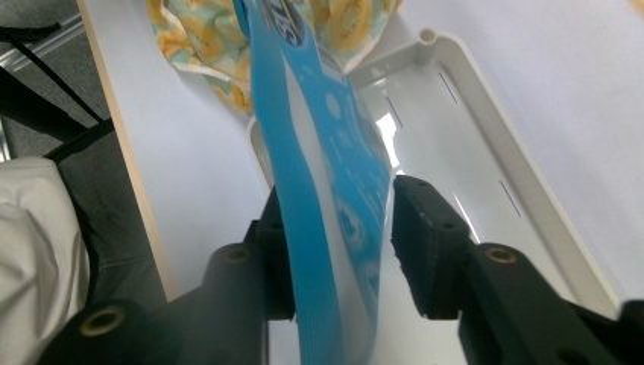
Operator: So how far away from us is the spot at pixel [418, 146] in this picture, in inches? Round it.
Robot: 12
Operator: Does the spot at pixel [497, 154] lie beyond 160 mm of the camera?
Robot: yes
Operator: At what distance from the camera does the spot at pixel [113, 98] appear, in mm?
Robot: 386
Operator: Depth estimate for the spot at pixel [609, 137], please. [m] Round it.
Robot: 0.28
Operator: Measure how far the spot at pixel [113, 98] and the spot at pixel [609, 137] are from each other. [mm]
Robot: 509
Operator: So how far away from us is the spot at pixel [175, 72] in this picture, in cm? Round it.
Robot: 37
